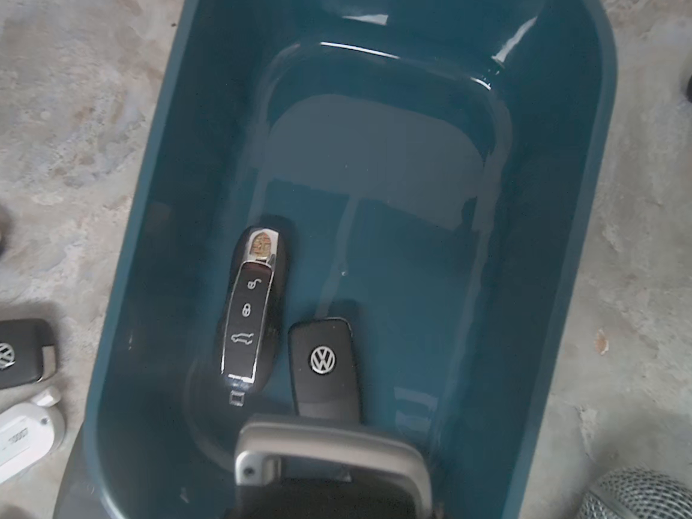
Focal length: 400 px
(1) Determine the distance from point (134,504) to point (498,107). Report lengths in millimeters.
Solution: approximately 247 millimeters
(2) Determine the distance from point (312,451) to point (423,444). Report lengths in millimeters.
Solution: approximately 145 millimeters
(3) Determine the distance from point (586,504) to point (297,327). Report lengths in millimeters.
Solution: approximately 158 millimeters
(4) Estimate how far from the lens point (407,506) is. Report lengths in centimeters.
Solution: approximately 7.9 centimeters
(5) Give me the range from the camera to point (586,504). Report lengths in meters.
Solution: approximately 0.187 meters
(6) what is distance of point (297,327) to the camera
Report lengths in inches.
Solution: approximately 8.0 inches
